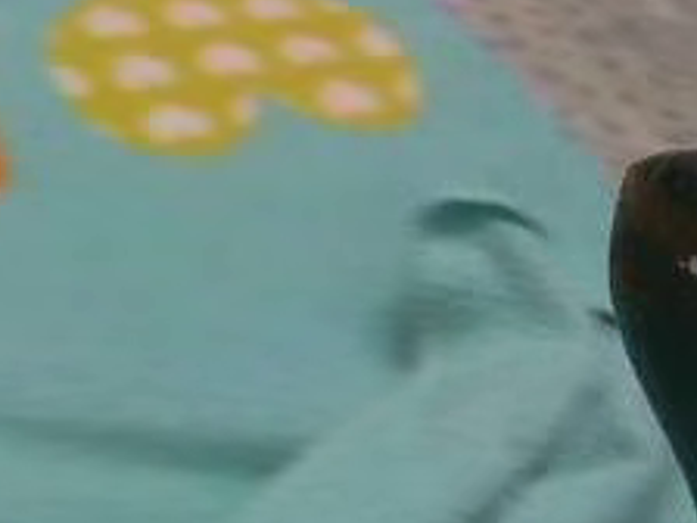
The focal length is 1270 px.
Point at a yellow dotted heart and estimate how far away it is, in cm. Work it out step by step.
Position in the image: (172, 51)
Edge pixels: (59, 19), (405, 123)
Span in the image = √((405 - 59)² + (123 - 19)²) = 361 px
Physical span ≈ 12.6 cm
Depth = focal length · physical span / span in the image = 1270 · 12.6 / 361 = 44.3 cm
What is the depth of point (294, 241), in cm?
36.9
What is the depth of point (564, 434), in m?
0.29
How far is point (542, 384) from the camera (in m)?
0.29
